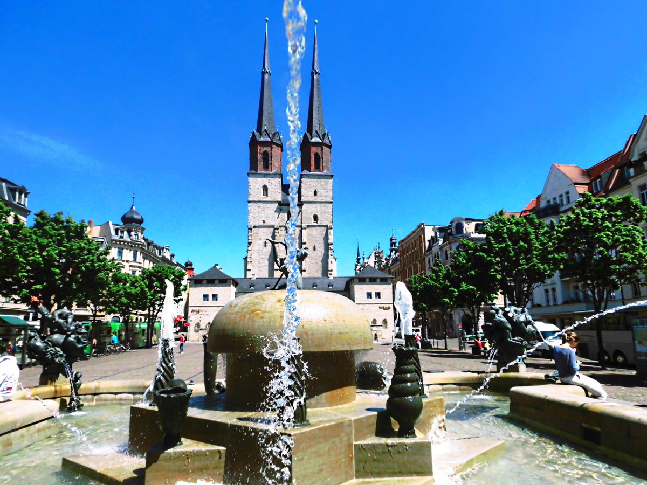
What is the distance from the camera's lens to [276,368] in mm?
5414

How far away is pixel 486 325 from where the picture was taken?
34.8 ft

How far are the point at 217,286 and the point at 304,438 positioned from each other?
77.6 metres

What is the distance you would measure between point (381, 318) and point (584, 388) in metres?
71.2

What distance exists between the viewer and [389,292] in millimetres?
79688

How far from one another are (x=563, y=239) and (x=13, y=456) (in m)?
21.7

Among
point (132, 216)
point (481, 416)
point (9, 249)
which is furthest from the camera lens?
point (132, 216)

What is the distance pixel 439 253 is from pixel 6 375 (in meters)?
66.6

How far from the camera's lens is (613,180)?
3553 centimetres

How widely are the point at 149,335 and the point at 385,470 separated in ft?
163

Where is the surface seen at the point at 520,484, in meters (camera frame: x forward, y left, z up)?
(4.65, -2.22, -2.73)

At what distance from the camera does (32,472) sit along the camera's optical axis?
524 cm

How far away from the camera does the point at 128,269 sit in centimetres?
6694

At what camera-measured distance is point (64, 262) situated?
26344mm

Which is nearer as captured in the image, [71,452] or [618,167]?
[71,452]

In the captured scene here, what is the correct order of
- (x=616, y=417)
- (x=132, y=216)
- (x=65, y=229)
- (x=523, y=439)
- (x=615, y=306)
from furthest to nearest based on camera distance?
1. (x=132, y=216)
2. (x=615, y=306)
3. (x=65, y=229)
4. (x=523, y=439)
5. (x=616, y=417)

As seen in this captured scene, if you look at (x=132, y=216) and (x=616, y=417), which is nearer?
(x=616, y=417)

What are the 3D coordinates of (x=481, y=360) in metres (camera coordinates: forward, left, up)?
(22.44, -8.60, -6.41)

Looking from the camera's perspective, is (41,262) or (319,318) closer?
(319,318)

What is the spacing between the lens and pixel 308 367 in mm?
5508

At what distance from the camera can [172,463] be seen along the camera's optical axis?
434 cm

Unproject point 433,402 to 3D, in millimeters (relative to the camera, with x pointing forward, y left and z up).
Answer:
(6008, -1605, -2335)

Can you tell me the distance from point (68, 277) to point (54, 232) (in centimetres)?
296
